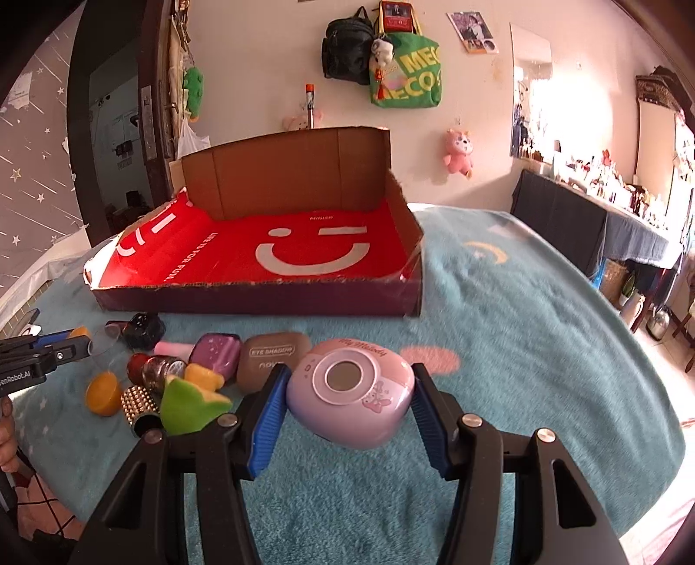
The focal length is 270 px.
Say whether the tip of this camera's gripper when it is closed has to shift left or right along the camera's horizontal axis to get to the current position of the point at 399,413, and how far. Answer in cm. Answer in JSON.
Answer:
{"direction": "right", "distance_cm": 1.8}

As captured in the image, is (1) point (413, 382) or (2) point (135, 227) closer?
(1) point (413, 382)

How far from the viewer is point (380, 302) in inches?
7.69

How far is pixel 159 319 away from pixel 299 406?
18.2 cm

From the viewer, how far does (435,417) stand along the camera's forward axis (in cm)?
7.8

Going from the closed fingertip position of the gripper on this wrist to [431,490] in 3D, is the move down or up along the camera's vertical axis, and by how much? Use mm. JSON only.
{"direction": "down", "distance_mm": 56}

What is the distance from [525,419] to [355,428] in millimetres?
116

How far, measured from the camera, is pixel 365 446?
0.090 metres

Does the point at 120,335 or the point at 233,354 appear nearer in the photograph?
the point at 233,354

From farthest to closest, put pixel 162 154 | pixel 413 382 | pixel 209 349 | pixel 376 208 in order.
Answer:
pixel 162 154, pixel 376 208, pixel 209 349, pixel 413 382

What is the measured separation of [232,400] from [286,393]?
0.071 meters

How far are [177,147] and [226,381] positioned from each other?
952mm

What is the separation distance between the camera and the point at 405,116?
1.018 m

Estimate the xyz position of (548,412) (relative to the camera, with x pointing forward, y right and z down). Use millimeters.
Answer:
(125, 130, 72)

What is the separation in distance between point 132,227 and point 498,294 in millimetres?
451

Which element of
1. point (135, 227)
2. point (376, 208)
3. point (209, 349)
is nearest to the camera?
point (209, 349)

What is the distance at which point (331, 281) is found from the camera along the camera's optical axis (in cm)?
17.7

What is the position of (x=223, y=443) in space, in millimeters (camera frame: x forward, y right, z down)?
(61, -35, 40)

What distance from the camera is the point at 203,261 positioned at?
0.293 meters

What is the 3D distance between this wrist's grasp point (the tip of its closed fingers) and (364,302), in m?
0.076

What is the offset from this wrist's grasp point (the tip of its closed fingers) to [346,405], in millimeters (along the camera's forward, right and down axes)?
(-38, -2, 1)

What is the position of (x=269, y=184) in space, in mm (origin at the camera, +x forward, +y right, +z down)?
(383, -125, -187)

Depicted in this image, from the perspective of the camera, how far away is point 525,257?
11.52 inches

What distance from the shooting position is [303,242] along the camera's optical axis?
0.324 metres

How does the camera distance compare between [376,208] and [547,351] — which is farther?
[376,208]

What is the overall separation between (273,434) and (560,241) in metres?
1.303

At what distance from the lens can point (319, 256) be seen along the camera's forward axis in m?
0.292
